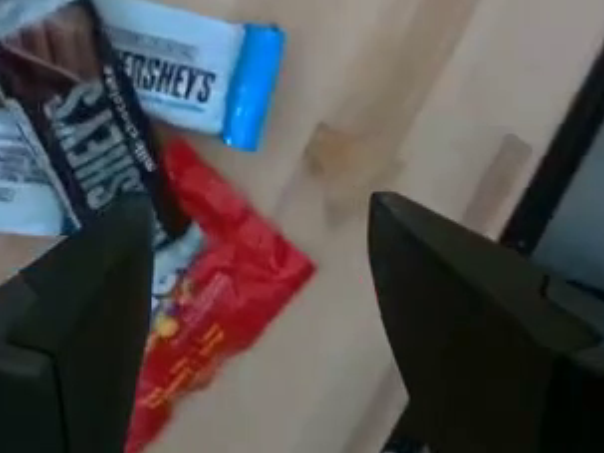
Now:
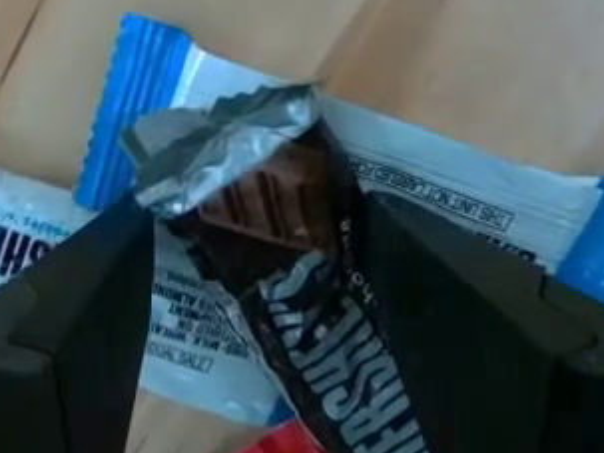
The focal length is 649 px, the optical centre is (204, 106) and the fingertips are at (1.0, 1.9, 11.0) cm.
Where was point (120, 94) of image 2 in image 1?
out of view
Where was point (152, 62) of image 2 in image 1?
out of view
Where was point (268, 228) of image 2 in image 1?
[51, 60]
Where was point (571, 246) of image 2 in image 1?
[234, 67]
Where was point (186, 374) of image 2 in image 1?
out of view
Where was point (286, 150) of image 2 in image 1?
[64, 8]
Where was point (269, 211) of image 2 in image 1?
[51, 49]
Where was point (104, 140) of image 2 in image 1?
out of view
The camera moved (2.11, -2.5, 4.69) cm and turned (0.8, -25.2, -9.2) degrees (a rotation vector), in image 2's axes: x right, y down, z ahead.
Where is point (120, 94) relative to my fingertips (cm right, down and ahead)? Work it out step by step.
In image 1: out of view, so can't triangulate
Estimated depth ≈ 10.8 cm
Right of the camera = (x − centre x) × depth ÷ focal length = (120 − 204) × 10.8 ÷ 649 = -1.4 cm
Down from the camera = (y − centre y) × depth ÷ focal length = (94 − 106) × 10.8 ÷ 649 = -0.2 cm
Offset = (right, down, depth) − fingertips = (-1.4, -0.2, 10.8) − (1.0, 1.9, 11.0) = (-2.4, -2.1, -0.2) cm
Would the fingertips close on that exact spot? no
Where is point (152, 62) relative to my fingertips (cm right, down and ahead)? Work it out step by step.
In image 1: out of view, so can't triangulate
Estimated depth ≈ 10.6 cm
Right of the camera = (x − centre x) × depth ÷ focal length = (152 − 204) × 10.6 ÷ 649 = -0.8 cm
Down from the camera = (y − centre y) × depth ÷ focal length = (62 − 106) × 10.6 ÷ 649 = -0.7 cm
Offset = (right, down, depth) − fingertips = (-0.8, -0.7, 10.6) − (1.0, 1.9, 11.0) = (-1.8, -2.6, -0.4) cm
Would the fingertips close on that exact spot? no
